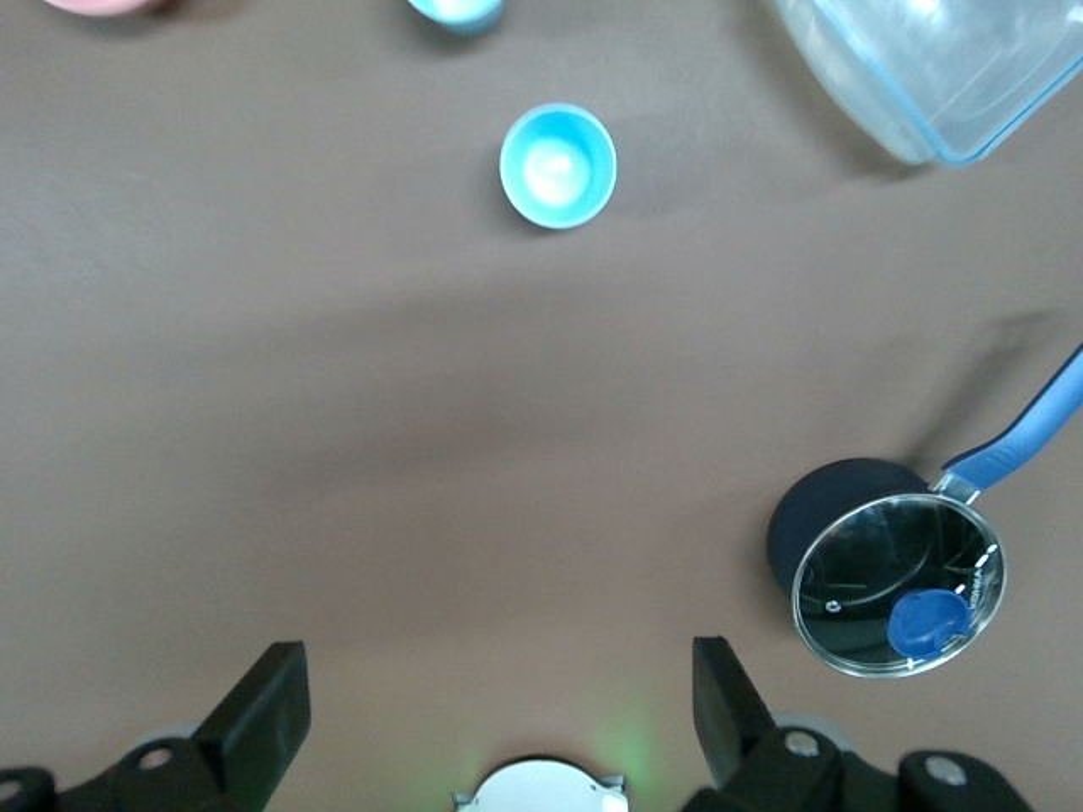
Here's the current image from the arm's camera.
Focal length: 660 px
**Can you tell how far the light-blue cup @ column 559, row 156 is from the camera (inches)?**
19.5

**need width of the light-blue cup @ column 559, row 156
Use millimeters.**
85

